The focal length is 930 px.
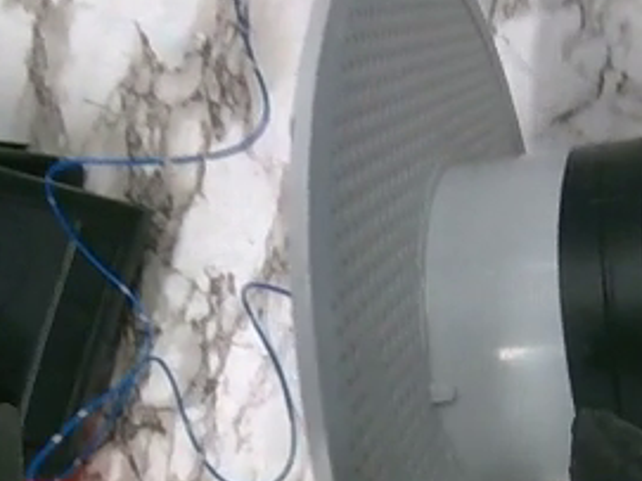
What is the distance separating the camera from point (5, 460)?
13.8cm

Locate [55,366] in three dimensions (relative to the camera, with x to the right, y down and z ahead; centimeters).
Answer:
(-10.5, 5.0, 36.5)

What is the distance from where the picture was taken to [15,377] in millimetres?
418

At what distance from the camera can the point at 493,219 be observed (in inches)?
7.32

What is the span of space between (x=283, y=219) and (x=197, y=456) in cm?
10.7

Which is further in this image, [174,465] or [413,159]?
[174,465]

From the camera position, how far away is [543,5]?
12.76 inches

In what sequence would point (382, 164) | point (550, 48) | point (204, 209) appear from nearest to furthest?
point (382, 164)
point (550, 48)
point (204, 209)

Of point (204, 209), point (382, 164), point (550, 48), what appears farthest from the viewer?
point (204, 209)

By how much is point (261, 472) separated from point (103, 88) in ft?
0.569

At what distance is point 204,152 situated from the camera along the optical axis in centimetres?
37.9

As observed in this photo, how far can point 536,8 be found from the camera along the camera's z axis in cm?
32.5

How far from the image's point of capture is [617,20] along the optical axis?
31.4cm

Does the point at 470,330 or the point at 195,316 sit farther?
the point at 195,316

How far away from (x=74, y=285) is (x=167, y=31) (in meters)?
0.110

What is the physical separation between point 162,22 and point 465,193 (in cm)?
22.8

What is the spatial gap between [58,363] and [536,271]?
0.240 metres

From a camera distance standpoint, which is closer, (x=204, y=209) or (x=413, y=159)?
(x=413, y=159)

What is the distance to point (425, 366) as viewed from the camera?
182mm

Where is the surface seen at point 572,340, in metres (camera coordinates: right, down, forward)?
(0.048, 0.019, 0.175)

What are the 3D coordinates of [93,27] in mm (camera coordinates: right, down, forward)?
(-95, -89, 399)

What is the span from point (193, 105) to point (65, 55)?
6.7 centimetres

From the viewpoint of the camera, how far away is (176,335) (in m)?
0.387
